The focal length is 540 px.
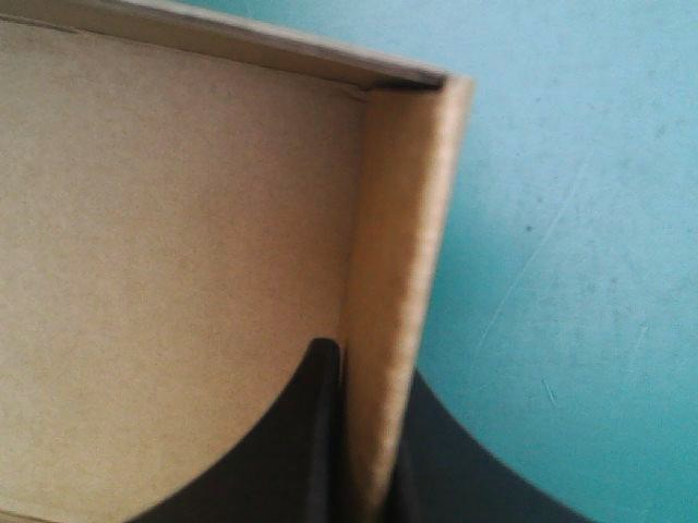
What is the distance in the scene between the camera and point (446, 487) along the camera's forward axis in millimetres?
67

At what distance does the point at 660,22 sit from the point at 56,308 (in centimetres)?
20.1

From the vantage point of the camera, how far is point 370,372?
0.100 metres

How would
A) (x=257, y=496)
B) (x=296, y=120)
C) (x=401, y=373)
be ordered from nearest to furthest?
1. (x=257, y=496)
2. (x=401, y=373)
3. (x=296, y=120)

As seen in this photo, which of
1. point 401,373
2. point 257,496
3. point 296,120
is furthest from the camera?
point 296,120

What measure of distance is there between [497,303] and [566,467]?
0.062 m

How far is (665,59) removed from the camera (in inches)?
6.30

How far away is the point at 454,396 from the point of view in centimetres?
18.4

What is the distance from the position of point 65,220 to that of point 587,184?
0.159 m

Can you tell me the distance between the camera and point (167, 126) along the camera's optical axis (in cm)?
15.4

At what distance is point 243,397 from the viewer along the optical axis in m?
0.174

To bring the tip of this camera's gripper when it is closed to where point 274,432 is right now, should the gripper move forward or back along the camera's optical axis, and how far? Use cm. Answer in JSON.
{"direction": "back", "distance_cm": 4.1}

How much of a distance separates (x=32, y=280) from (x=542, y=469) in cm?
17.7

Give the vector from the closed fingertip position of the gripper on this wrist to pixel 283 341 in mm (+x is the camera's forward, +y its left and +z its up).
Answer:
(47, 22, -1)

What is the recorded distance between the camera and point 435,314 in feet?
0.590

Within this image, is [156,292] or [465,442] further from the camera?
[156,292]

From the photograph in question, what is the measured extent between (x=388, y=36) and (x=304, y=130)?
0.137ft

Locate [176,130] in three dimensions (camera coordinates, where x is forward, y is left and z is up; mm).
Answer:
(154, 49, 30)

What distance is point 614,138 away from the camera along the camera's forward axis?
6.50 inches

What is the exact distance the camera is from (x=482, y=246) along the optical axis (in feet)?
0.572

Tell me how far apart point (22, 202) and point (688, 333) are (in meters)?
0.209

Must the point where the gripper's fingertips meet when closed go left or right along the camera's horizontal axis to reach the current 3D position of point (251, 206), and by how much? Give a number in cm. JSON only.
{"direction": "left", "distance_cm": 3.0}

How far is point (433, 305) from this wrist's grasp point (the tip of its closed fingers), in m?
0.064

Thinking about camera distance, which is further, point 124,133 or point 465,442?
point 124,133

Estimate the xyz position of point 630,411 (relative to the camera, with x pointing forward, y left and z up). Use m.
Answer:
(0.179, -0.093, -0.058)

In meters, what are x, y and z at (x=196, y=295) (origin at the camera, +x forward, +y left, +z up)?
(0.166, 0.047, -0.018)
